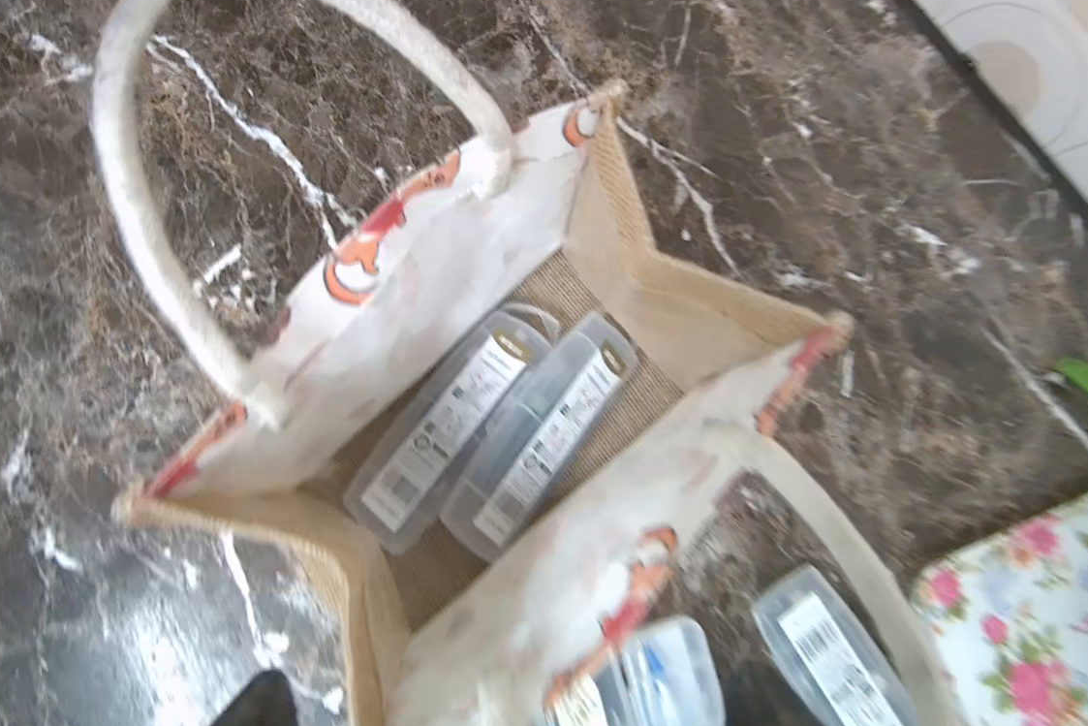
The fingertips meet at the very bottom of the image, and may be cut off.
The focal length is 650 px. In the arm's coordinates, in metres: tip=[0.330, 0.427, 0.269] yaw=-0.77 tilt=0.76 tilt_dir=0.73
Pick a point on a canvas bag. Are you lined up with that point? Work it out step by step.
Canvas bag: at (516, 219)
Where the gripper would land if lowered vertically: (483, 592)
Offset right in the image ≈ 0.011 m
Offset up in the image ≈ 0.148 m
Image right, in the arm's axes = (cos(yaw), sin(yaw)) = (cos(-0.77), sin(-0.77)) = (0.718, -0.696)
Image up, in the arm's axes = (-sin(yaw), cos(yaw)) = (0.696, 0.718)
Move = offset right × image right + offset up × image up = 0.011 × (0.718, -0.696) + 0.148 × (0.696, 0.718) = (0.111, 0.099) m
New position = tip + move = (0.330, 0.427) + (0.111, 0.099) = (0.441, 0.526) m
Distance to move = √(0.111² + 0.099²) = 0.149 m
Lined up (within 0.02 m)? 0.149 ≥ 0.02, so no
